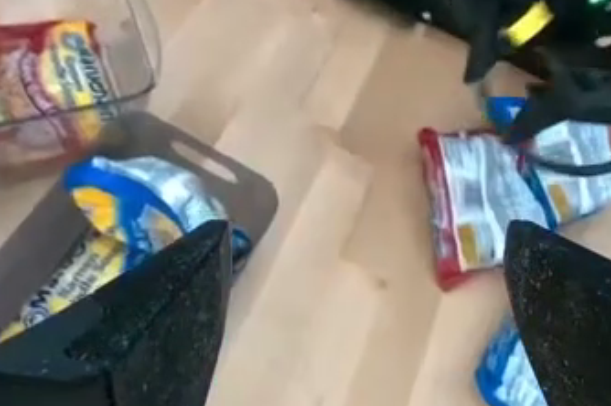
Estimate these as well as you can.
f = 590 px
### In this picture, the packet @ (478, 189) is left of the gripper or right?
right

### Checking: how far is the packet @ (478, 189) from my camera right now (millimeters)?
about 535 millimeters

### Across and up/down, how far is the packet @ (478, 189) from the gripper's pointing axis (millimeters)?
right by 140 millimeters; down by 170 millimeters

